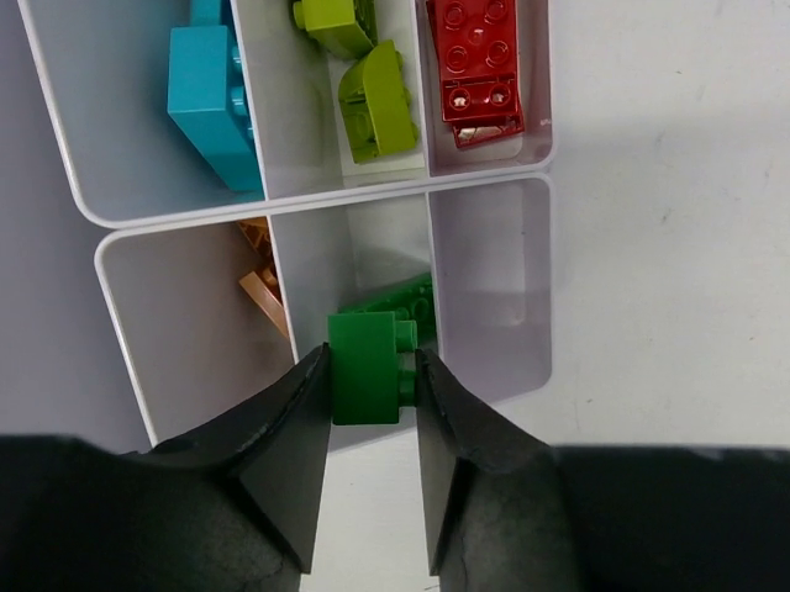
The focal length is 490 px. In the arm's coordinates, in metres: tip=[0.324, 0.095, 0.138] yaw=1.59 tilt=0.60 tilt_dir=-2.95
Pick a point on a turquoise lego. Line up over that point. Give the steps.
Turquoise lego: at (206, 98)
Where the gripper would land: (374, 356)
Error right in the image ≈ -0.059 m
Error up in the image ≈ 0.077 m
Image right, in the arm's axes = (cos(yaw), sin(yaw)) = (cos(1.59), sin(1.59)) = (-0.019, 1.000)
Image up, in the arm's axes = (-sin(yaw), cos(yaw)) = (-1.000, -0.019)
Move = error right × image right + error up × image up = -0.059 × (-0.019, 1.000) + 0.077 × (-1.000, -0.019) = (-0.076, -0.060) m
Goal = tip + move = (0.324, 0.095) + (-0.076, -0.060) = (0.248, 0.035) m
Length of the move = √((-0.076)² + (-0.060)²) = 0.097 m
Lined up already (within 0.02 m)? 0.097 ≥ 0.02, so no
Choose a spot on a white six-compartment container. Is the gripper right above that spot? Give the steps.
White six-compartment container: at (464, 216)
Where the gripper would land: (374, 356)
Error right in the image ≈ 0.028 m
Error up in the image ≈ 0.028 m
Image right, in the arm's axes = (cos(yaw), sin(yaw)) = (cos(1.59), sin(1.59)) = (-0.019, 1.000)
Image up, in the arm's axes = (-sin(yaw), cos(yaw)) = (-1.000, -0.019)
Move = error right × image right + error up × image up = 0.028 × (-0.019, 1.000) + 0.028 × (-1.000, -0.019) = (-0.029, 0.027) m
Goal = tip + move = (0.324, 0.095) + (-0.029, 0.027) = (0.295, 0.122) m
Length of the move = √((-0.029)² + 0.027²) = 0.040 m
Lined up (within 0.02 m)? 0.040 ≥ 0.02, so no
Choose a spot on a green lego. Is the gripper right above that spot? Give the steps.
Green lego: at (374, 98)
Where the gripper would land: (374, 356)
Error right in the image ≈ -0.014 m
Error up in the image ≈ 0.083 m
Image right, in the arm's axes = (cos(yaw), sin(yaw)) = (cos(1.59), sin(1.59)) = (-0.019, 1.000)
Image up, in the arm's axes = (-sin(yaw), cos(yaw)) = (-1.000, -0.019)
Move = error right × image right + error up × image up = -0.014 × (-0.019, 1.000) + 0.083 × (-1.000, -0.019) = (-0.083, -0.016) m
Goal = tip + move = (0.324, 0.095) + (-0.083, -0.016) = (0.241, 0.079) m
Length of the move = √((-0.083)² + (-0.016)²) = 0.085 m
Lined up (within 0.02 m)? 0.085 ≥ 0.02, so no
